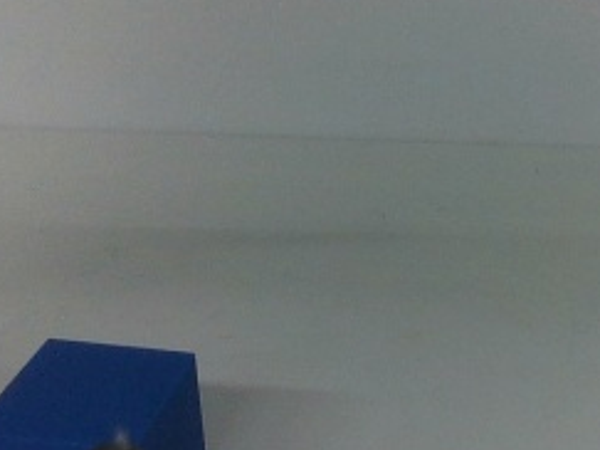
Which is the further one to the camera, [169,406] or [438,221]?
[438,221]

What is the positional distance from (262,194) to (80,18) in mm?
152

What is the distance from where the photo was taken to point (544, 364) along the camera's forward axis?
0.445 metres

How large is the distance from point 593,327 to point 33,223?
0.280m

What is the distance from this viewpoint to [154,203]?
0.586 meters

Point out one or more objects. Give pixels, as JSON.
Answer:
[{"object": "blue cube", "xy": [100, 433]}]

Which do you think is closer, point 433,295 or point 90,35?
point 433,295

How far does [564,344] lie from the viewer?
1.494 ft

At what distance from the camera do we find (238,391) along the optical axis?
0.435 meters

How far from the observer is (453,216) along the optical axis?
56.5 cm

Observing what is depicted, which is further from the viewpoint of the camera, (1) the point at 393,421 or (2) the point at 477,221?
(2) the point at 477,221

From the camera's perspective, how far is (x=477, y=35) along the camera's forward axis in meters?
0.617

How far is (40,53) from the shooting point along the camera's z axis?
2.165 feet

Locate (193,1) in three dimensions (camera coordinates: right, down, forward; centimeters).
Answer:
(-5.8, -12.4, 63.2)

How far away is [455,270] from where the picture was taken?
1.687ft

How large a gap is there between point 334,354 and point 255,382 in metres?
0.036

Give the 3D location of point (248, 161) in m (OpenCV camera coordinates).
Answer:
(-0.029, -0.035, 0.631)

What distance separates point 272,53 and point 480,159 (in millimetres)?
132
